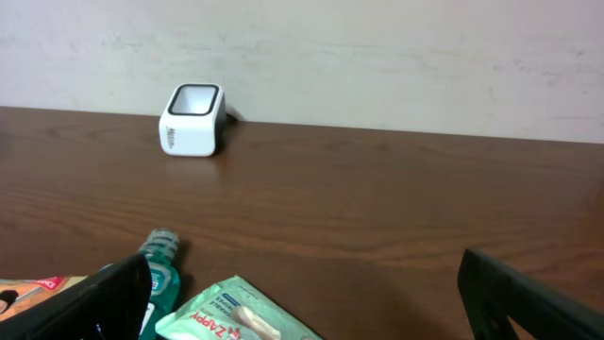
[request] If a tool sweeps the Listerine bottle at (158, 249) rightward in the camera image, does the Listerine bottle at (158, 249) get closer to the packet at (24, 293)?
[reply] no
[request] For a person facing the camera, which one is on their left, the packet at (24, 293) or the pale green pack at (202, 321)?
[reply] the pale green pack
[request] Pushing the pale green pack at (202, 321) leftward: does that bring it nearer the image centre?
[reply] no
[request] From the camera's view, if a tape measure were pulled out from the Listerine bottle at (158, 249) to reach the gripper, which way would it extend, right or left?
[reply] right
